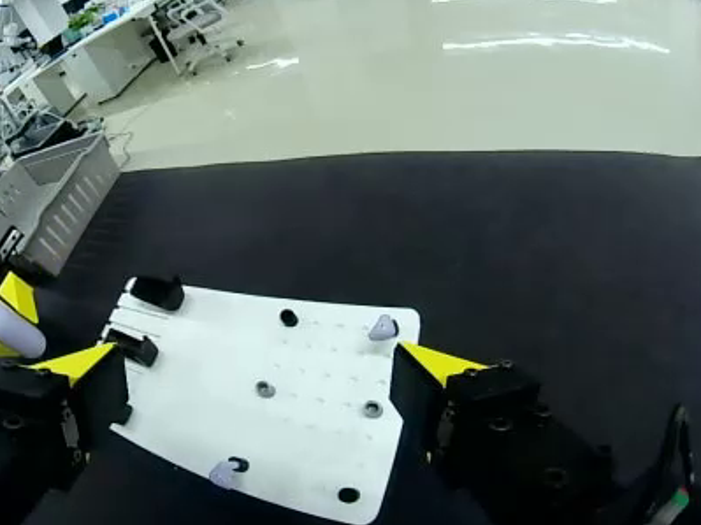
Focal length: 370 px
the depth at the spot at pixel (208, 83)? Estimated at 2.462 meters.
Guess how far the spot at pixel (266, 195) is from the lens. The camera is 0.391 meters from the spot at pixel (266, 195).
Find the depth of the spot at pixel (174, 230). The camera is 0.391 meters from the spot at pixel (174, 230).
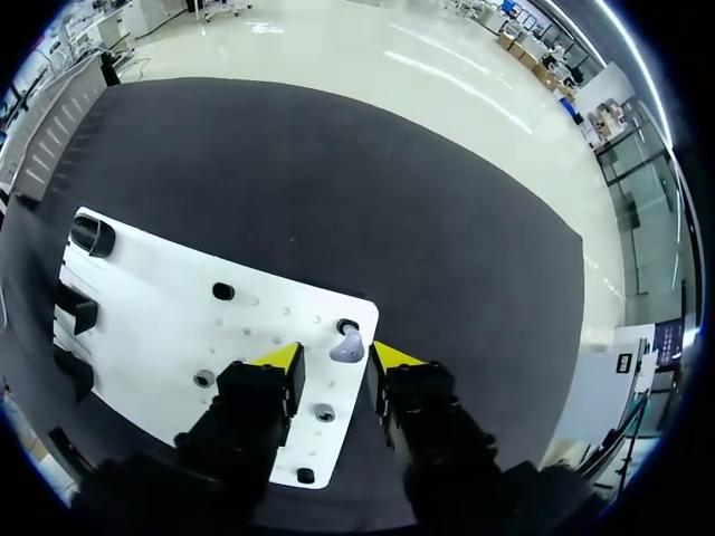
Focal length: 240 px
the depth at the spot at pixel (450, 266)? Estimated at 0.179 meters.
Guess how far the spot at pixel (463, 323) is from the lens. The camera is 0.171 meters from the spot at pixel (463, 323).
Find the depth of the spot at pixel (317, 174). The camera is 0.170 meters from the spot at pixel (317, 174).
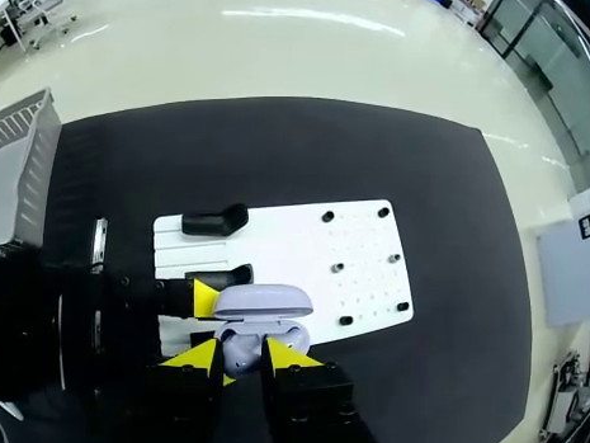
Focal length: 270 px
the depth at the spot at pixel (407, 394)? Estimated at 0.272 meters.
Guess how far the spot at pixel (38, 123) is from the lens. The camera is 0.211 meters from the spot at pixel (38, 123).
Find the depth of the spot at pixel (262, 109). The camera is 0.365 meters from the spot at pixel (262, 109).
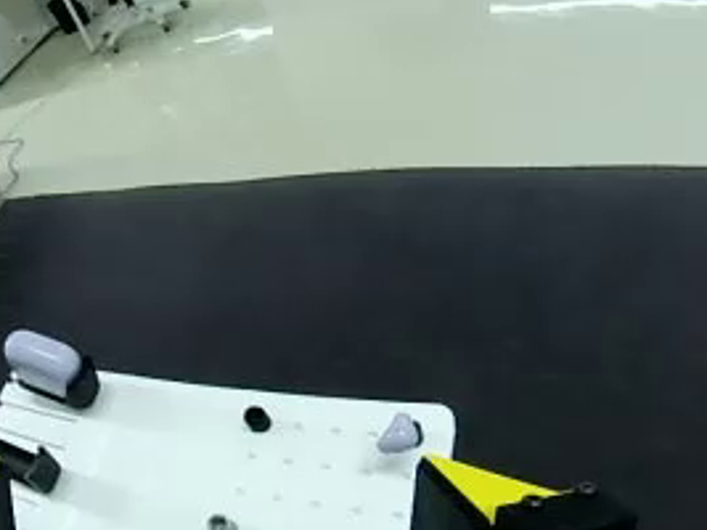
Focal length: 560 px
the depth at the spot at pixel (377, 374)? Estimated at 0.297 meters.
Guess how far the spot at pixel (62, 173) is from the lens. The camera is 2.071 meters from the spot at pixel (62, 173).
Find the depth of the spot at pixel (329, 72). The camera is 2.065 meters from the spot at pixel (329, 72).
